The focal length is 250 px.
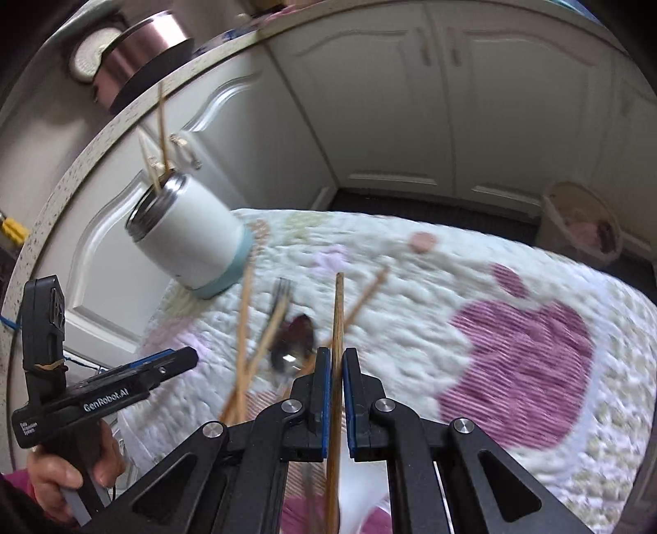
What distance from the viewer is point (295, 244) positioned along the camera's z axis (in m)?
0.256

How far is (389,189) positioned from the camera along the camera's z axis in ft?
2.847

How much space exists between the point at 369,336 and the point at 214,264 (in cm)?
17.0

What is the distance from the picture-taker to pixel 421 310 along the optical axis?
0.589 ft

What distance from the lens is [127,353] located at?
403 mm

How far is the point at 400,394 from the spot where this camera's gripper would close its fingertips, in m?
0.065

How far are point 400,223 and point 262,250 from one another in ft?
0.495

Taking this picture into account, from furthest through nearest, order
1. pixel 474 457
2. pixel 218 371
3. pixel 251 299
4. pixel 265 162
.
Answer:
pixel 265 162
pixel 251 299
pixel 218 371
pixel 474 457

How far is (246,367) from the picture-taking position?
0.208 metres

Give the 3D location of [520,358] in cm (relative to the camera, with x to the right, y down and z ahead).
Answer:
(13.2, 4.7, 13.5)

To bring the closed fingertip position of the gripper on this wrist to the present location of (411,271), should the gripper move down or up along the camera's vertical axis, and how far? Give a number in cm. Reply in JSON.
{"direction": "up", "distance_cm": 5.2}

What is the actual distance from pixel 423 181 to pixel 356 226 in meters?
0.676

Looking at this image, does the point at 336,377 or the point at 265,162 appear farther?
the point at 265,162

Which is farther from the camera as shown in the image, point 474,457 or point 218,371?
point 218,371

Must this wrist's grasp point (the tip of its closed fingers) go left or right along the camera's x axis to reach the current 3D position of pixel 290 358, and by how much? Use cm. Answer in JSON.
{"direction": "left", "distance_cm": 3.2}

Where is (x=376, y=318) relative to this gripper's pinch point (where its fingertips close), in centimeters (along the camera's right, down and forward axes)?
(3.4, -1.6, 6.1)

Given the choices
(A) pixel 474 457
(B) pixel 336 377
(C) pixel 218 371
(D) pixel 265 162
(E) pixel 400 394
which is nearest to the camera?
(A) pixel 474 457

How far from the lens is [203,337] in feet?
0.813

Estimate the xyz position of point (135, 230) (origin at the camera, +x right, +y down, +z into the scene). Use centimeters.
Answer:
(-18.3, -5.7, 18.1)

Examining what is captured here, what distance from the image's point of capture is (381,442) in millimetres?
66

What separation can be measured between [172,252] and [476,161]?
0.770 m

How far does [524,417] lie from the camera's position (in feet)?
0.381

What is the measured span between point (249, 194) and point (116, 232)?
0.360 m

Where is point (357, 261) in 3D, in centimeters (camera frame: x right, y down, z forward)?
(2.3, -2.6, 21.7)

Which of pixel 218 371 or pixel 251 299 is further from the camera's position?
pixel 251 299

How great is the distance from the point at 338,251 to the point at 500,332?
15.2cm

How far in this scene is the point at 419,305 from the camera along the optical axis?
0.597 ft
